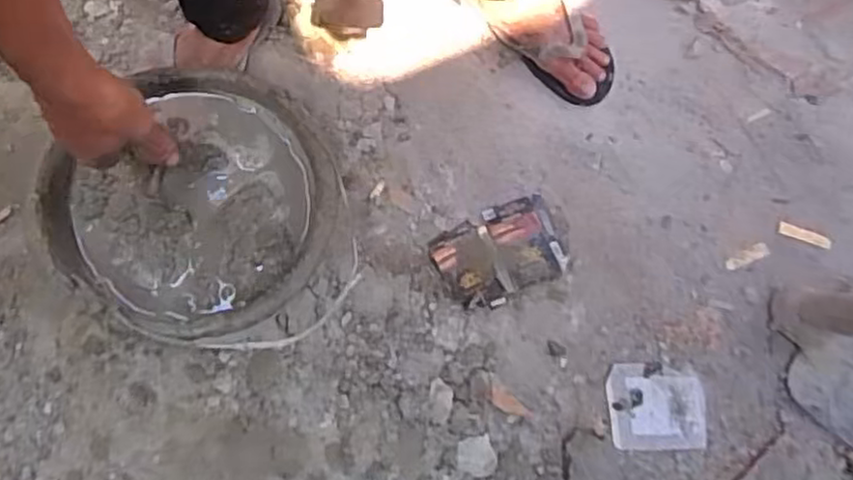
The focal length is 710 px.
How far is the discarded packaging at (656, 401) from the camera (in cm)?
79.4
